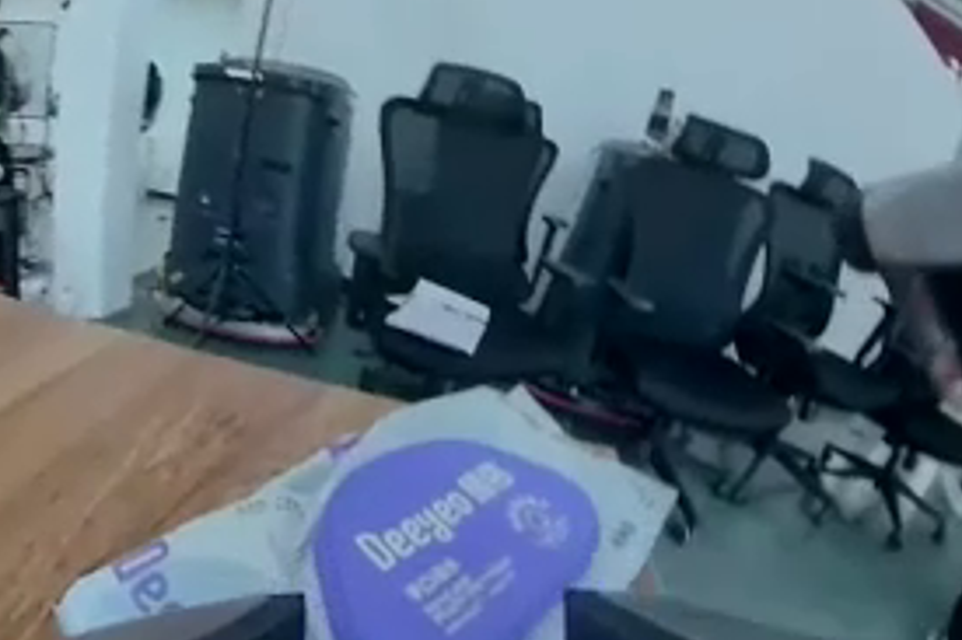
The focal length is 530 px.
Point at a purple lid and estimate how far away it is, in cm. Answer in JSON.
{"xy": [442, 543], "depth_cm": 16.5}
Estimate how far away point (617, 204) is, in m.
1.744
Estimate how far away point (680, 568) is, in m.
1.384
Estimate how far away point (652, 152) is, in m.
1.653
